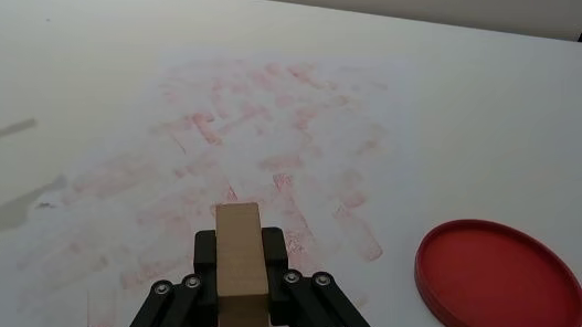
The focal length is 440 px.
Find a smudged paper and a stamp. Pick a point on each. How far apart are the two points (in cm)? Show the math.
Smudged paper: pixel (240, 132), depth: about 28.9 cm
Stamp: pixel (240, 266), depth: about 14.9 cm
Difference in the image plane: about 4.6 cm
Depth difference = 28.9 - 14.9 = 14.0 cm
Distance = sqrt(difference in the image plane^2 + depth difference^2) = sqrt(4.6^2 + 14.0^2) = 14.7 cm
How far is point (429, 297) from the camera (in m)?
0.18
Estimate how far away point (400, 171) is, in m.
0.25
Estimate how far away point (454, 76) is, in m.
0.34
